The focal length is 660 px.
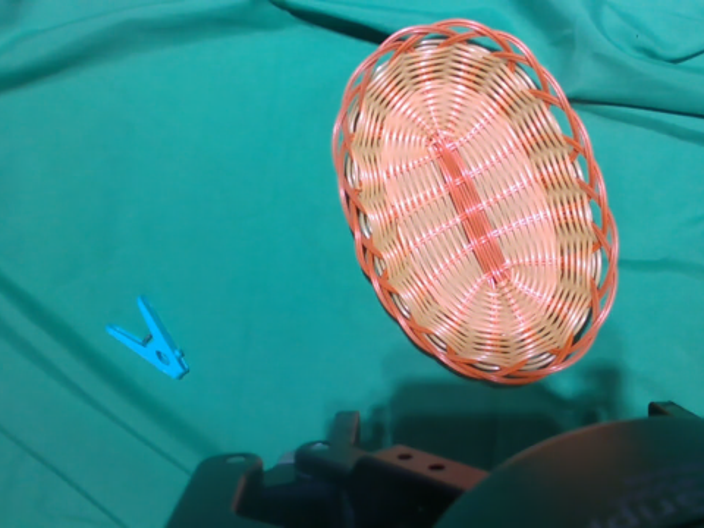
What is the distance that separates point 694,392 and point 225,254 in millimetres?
313

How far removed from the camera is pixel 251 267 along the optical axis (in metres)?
0.429

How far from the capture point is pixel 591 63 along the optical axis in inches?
15.79

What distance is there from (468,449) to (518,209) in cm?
15.7

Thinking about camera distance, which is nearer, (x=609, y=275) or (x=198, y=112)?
(x=609, y=275)

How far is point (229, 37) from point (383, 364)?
0.230m

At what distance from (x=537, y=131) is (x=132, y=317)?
0.917ft

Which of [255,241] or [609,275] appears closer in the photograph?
[609,275]

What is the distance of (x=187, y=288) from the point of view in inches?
16.98

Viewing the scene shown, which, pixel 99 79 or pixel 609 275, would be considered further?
pixel 99 79

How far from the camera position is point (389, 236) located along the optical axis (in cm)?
40.7

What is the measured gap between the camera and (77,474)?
43.7cm

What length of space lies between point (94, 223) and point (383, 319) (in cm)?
19.4

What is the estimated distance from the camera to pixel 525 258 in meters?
0.408

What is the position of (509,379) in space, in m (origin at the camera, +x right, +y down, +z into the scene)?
(0.091, 0.066, 0.378)

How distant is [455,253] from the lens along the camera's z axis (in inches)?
16.26

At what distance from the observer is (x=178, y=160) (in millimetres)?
431

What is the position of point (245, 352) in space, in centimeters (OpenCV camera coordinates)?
(-6.8, 5.7, 43.0)

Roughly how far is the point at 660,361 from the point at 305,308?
0.230 m

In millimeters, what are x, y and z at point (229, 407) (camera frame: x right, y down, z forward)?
(-78, 92, 431)

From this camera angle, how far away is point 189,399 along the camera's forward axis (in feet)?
1.416
